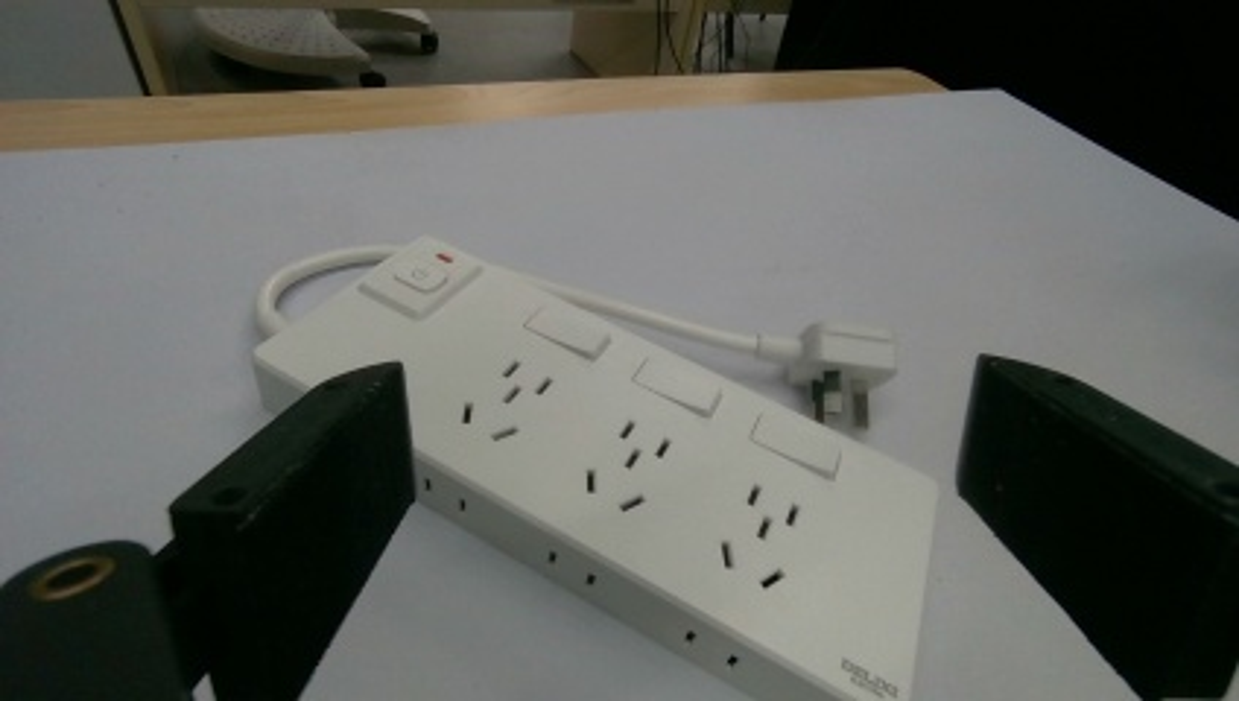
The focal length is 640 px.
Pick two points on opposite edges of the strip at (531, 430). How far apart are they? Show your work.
Real span ~ 24.6 cm
Opposite edges: (264, 296), (919, 626)
Apparent span = sqrt((919 - 264)**2 + (626 - 296)**2) = 733 px
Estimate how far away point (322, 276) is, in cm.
26.4
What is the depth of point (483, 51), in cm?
199.5
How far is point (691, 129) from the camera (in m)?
0.424
